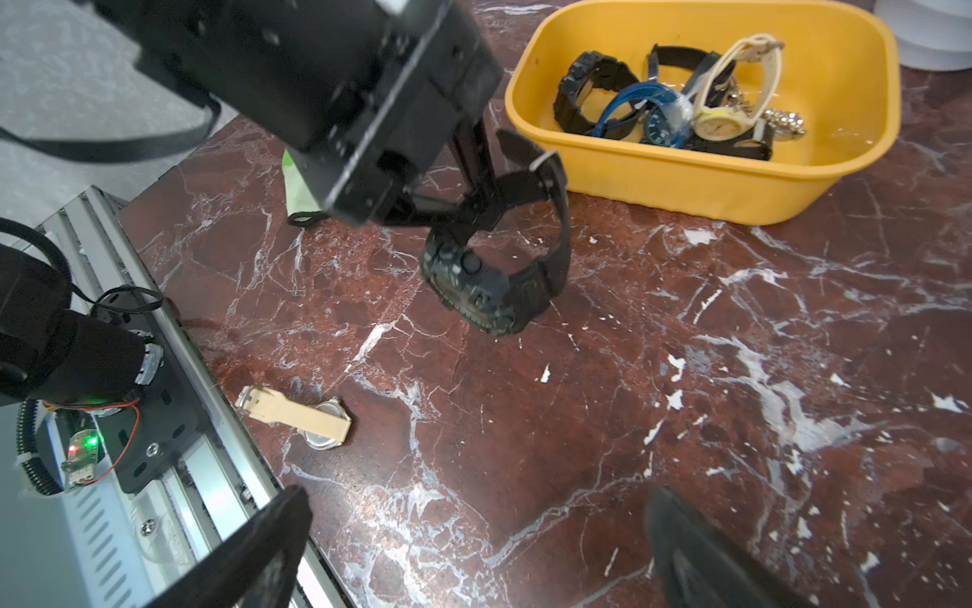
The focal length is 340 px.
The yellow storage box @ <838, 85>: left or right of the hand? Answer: The answer is right.
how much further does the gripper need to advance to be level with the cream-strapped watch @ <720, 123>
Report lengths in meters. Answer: 0.23 m ahead.
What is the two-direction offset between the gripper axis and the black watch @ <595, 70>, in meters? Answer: It's 0.10 m to the right and 0.13 m up.
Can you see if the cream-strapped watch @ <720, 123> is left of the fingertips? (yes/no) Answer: No.
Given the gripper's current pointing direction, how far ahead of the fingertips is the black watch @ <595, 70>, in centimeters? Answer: The black watch @ <595, 70>: 30 cm.
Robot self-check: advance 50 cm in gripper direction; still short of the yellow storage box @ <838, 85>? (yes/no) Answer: No.
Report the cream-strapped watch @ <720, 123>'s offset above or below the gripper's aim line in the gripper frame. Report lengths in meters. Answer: Go 0.09 m up.
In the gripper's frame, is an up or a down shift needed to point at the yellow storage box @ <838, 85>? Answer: Move up.
